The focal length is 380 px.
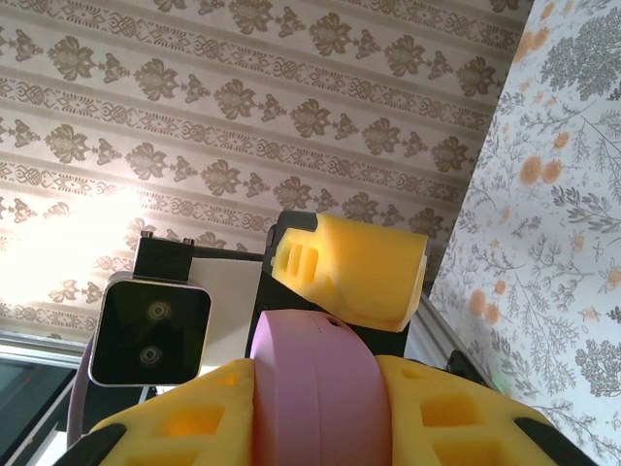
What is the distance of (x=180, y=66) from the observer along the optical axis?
0.64 m

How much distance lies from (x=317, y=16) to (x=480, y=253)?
469 millimetres

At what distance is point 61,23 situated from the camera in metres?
0.61

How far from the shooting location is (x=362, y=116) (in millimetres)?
684

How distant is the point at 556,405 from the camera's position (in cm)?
39.1

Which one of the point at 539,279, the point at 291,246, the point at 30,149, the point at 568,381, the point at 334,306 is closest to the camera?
the point at 334,306

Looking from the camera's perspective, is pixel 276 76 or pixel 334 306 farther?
pixel 276 76

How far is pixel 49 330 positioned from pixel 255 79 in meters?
0.65

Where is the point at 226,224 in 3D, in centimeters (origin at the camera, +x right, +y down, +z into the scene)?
(-16.6, -1.5, 72.7)

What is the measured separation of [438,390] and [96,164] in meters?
0.75

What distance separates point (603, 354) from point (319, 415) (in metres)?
0.40

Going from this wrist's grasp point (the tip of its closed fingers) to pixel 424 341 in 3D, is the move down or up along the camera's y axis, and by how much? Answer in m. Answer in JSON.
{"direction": "down", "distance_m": 0.165}

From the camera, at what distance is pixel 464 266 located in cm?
62.1

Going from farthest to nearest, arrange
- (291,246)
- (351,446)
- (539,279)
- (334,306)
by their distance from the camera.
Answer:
1. (539,279)
2. (291,246)
3. (334,306)
4. (351,446)

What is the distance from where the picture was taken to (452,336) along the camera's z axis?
611mm

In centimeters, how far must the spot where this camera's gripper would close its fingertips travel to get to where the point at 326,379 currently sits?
2.2

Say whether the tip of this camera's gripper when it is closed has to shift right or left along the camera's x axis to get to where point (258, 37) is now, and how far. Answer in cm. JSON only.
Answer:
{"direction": "left", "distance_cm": 9.3}

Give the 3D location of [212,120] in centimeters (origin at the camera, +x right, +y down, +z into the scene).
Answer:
(-17.7, -19.7, 66.8)

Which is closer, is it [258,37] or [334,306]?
[334,306]

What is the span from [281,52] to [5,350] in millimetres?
781

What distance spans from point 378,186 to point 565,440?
685 mm

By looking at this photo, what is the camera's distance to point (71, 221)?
0.70m

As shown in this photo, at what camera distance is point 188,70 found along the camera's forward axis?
25.18 inches

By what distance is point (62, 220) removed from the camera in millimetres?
703

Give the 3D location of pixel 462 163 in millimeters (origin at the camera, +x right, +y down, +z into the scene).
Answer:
(285, -132, 722)

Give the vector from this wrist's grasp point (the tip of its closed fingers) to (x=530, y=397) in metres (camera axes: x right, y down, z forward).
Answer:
(0.247, 0.153, 0.335)
